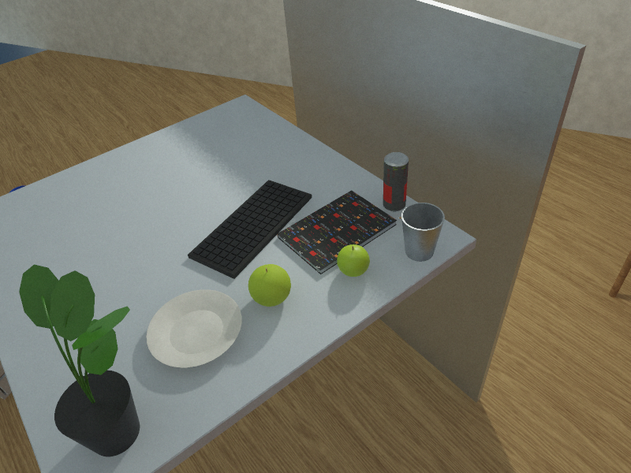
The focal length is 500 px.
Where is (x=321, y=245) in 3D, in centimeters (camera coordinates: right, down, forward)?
(1.3, 2.0, 107.6)

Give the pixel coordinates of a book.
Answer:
(335,230)

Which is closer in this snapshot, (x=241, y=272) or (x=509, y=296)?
(x=241, y=272)

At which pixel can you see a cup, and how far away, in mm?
[421,239], 982 mm

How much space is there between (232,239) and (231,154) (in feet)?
1.192

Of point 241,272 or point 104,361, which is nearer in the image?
point 104,361

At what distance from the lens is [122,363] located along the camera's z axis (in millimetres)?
910

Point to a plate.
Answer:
(194, 328)

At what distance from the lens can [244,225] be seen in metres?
1.136

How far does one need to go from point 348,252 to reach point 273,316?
0.192 m

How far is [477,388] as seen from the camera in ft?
5.688

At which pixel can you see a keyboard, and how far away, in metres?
(249, 229), 1.126 metres

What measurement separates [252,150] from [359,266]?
0.571m

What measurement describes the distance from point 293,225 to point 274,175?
223mm

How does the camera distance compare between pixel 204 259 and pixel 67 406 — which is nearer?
pixel 67 406

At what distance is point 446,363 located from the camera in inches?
71.73

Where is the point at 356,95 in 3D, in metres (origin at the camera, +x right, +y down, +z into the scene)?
(0.122, -0.421, 1.494)

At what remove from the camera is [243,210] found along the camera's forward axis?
1177 millimetres

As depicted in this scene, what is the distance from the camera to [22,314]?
1015 millimetres

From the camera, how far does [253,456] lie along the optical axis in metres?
1.706

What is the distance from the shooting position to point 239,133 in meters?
1.460
